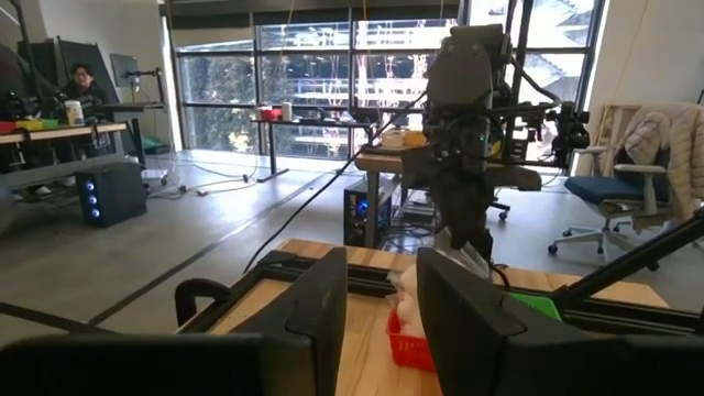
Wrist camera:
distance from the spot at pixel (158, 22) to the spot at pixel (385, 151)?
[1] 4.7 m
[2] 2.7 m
1
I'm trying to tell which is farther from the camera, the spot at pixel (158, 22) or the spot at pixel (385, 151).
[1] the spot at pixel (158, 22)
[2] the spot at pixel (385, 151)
1
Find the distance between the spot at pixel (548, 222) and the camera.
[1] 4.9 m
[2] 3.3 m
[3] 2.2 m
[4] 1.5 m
2
